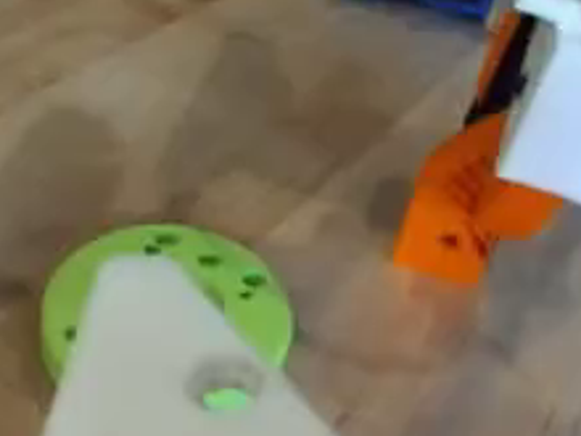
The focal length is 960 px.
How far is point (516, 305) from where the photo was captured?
41.3 cm

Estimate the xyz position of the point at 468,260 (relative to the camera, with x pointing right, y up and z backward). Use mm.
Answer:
(77, -18, -410)

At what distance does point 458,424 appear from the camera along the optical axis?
360 millimetres

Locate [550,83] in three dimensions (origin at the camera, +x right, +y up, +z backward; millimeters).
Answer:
(90, 46, -325)

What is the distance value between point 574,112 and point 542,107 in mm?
11

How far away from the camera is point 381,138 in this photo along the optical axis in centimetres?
48.8

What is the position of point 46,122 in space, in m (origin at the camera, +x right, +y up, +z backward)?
(-0.112, 0.044, -0.447)

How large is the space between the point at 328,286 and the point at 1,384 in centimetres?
13.4

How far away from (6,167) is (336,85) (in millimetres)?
183

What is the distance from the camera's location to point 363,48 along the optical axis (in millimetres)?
554

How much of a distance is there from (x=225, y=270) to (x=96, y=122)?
0.124 meters

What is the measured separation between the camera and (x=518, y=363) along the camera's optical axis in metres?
0.388

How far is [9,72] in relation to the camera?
472 millimetres

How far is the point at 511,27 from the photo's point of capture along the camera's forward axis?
373 mm

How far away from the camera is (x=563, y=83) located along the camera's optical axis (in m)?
0.324

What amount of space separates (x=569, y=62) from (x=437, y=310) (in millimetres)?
128

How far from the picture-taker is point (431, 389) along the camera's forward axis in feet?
1.216

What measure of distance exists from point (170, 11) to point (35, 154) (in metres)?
0.151
